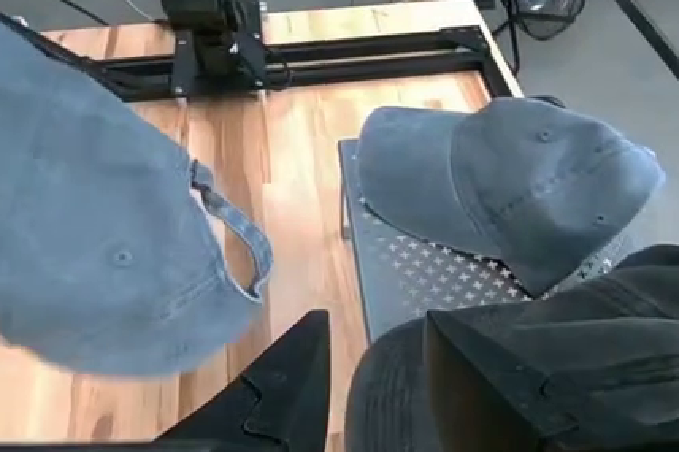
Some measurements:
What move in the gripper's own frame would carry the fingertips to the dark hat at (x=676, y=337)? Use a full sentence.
Your fingertips get to the dark hat at (x=676, y=337) if you move the hand 13.4 centimetres right, 5.8 centimetres down and 9.2 centimetres forward.

